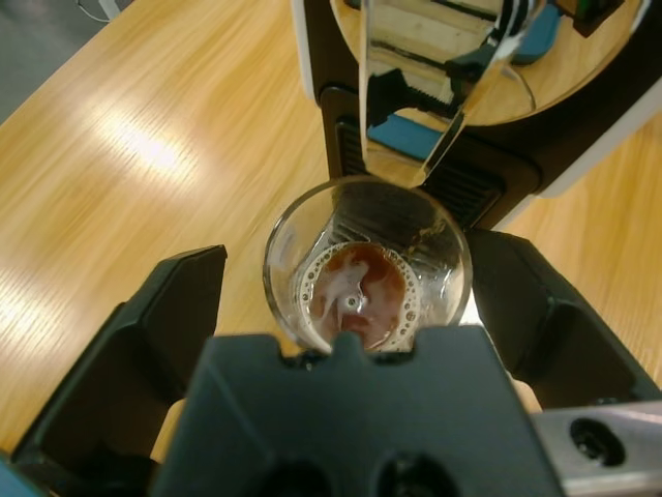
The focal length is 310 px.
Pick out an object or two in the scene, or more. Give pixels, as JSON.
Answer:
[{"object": "clear tumbler", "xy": [367, 264]}]

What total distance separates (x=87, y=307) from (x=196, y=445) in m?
0.23

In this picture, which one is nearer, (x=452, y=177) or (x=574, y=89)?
(x=574, y=89)

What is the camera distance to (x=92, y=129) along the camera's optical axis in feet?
0.85

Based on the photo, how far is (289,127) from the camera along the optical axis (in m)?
0.26

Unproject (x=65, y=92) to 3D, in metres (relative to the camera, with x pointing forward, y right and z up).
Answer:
(0.275, -0.251, 0.162)

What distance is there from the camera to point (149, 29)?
299 mm

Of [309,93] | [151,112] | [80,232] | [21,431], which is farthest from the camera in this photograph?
[151,112]

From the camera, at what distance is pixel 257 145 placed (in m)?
0.25

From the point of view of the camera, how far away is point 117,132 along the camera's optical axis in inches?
10.20

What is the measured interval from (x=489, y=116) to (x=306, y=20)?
61mm

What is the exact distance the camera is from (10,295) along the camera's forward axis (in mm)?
215

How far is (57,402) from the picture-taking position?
0.183 feet

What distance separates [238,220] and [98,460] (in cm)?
18.8

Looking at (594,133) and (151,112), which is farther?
(151,112)

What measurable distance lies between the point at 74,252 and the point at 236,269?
12.3 cm

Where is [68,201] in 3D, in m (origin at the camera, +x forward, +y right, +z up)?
(0.239, -0.212, 0.053)

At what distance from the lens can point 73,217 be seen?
0.767ft
